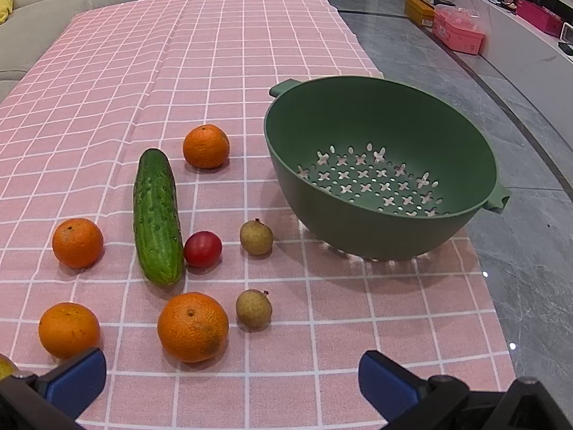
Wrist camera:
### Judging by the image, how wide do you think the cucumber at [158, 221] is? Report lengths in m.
0.037 metres.

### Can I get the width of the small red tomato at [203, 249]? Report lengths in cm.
3.0 centimetres.

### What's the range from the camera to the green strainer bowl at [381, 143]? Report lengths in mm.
383 millimetres.

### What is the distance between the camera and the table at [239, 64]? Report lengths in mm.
548 millimetres.

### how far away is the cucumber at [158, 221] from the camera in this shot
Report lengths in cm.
30.2 centimetres.

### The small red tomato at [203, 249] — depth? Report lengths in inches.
11.9 inches.

